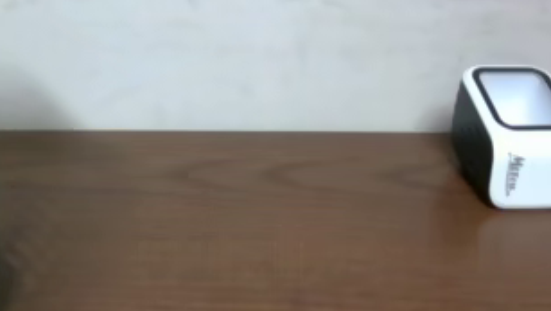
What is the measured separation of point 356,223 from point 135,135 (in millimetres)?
256

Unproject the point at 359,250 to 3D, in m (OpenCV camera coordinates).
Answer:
(0.062, 0.071, 0.429)

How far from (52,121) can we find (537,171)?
0.45m

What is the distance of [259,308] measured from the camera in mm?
364

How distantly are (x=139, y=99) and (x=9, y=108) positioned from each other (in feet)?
0.43

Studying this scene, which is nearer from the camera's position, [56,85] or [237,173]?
[237,173]

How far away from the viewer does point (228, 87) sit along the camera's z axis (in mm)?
592

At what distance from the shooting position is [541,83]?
528 millimetres

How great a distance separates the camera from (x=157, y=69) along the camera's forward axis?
0.58 m

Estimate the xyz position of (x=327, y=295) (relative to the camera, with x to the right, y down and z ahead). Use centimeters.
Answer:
(3.4, 9.2, 37.9)

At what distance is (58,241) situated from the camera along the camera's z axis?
42.0 cm

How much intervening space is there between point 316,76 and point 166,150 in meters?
0.17

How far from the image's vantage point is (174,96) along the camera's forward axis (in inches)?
23.25

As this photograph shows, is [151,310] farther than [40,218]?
No

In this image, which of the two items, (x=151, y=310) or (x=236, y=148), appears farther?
(x=236, y=148)

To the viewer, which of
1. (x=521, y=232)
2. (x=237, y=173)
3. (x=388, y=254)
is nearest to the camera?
(x=388, y=254)

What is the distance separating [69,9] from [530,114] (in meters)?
0.42

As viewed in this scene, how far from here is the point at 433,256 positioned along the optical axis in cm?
42.6

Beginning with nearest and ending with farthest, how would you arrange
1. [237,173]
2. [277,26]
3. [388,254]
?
[388,254] < [237,173] < [277,26]

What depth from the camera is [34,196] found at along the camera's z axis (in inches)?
18.82

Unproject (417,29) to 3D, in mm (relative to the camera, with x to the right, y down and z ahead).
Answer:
(135, -119, 584)

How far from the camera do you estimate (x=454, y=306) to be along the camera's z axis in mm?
376

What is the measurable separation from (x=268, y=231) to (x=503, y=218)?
194 mm
